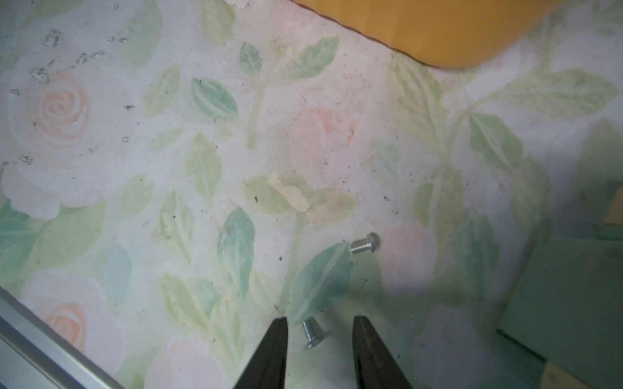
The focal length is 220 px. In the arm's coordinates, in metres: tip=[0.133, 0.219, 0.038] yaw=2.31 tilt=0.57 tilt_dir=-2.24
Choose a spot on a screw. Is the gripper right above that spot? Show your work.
Screw: at (366, 243)
Spot straight below the gripper: (320, 302)
Error right in the picture ≈ 0.026 m
Error up in the picture ≈ 0.032 m
Picture right, in the arm's axes = (cos(yaw), sin(yaw)) = (cos(2.31), sin(2.31)) = (-0.674, 0.739)
Picture up, in the arm's axes = (-sin(yaw), cos(yaw)) = (-0.739, -0.674)
Move = error right × picture right + error up × picture up = 0.026 × (-0.674, 0.739) + 0.032 × (-0.739, -0.674) = (-0.041, -0.002) m
Target = tip + move = (0.133, 0.219) + (-0.041, -0.002) = (0.092, 0.217) m
Distance to move = √((-0.041)² + (-0.002)²) = 0.041 m
Lined up (within 0.02 m)? 0.041 ≥ 0.02, so no
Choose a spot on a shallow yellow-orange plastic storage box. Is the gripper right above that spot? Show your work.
Shallow yellow-orange plastic storage box: at (448, 33)
Spot straight below the gripper: (320, 302)
Error right in the picture ≈ 0.063 m
Error up in the picture ≈ 0.128 m
Picture right, in the arm's axes = (cos(yaw), sin(yaw)) = (cos(2.31), sin(2.31)) = (-0.674, 0.739)
Picture up, in the arm's axes = (-sin(yaw), cos(yaw)) = (-0.739, -0.674)
Move = error right × picture right + error up × picture up = 0.063 × (-0.674, 0.739) + 0.128 × (-0.739, -0.674) = (-0.137, -0.040) m
Target = tip + move = (0.133, 0.219) + (-0.137, -0.040) = (-0.004, 0.179) m
Distance to move = √((-0.137)² + (-0.040)²) = 0.143 m
Lined up (within 0.02 m)? 0.143 ≥ 0.02, so no
